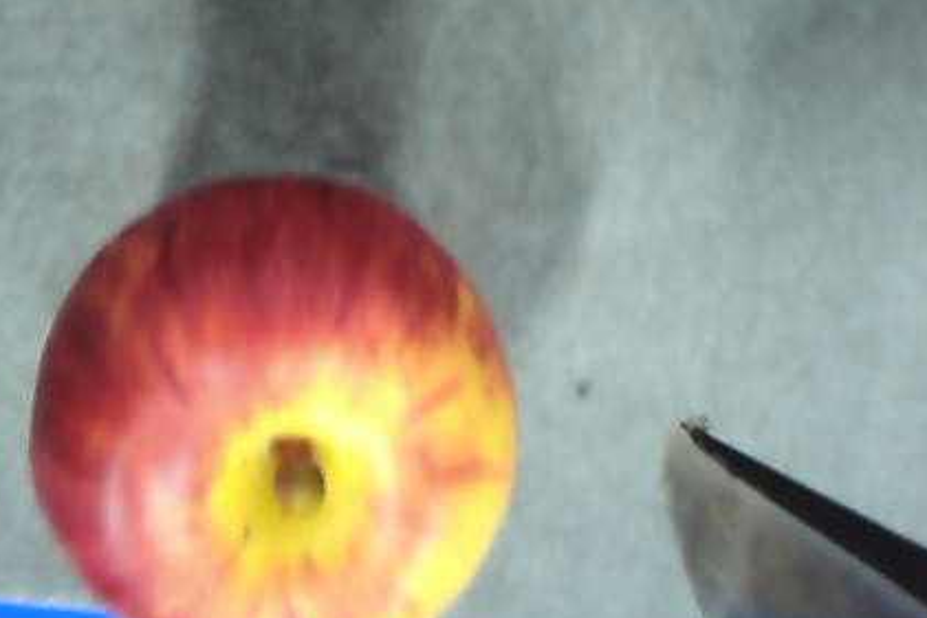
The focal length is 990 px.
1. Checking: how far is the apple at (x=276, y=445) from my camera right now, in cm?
14.0
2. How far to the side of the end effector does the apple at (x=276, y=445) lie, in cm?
0.8 left
